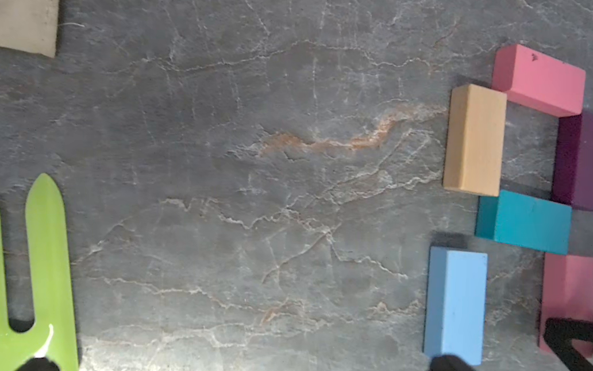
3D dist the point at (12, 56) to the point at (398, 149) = 21.1 cm
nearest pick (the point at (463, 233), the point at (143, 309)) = the point at (143, 309)
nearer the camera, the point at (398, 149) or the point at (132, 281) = the point at (132, 281)
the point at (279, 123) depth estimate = 21.1 cm
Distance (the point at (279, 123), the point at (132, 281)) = 10.7 cm
